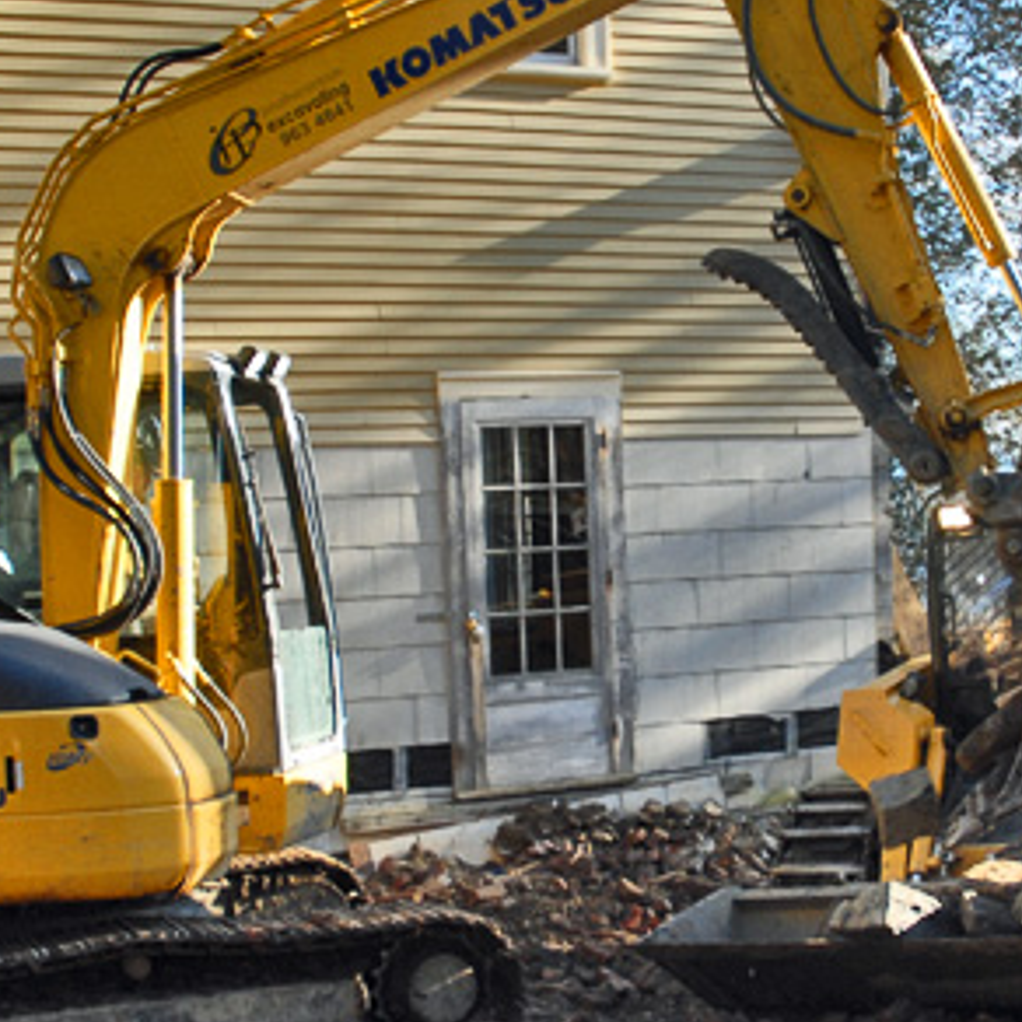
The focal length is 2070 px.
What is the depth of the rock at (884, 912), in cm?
613.3
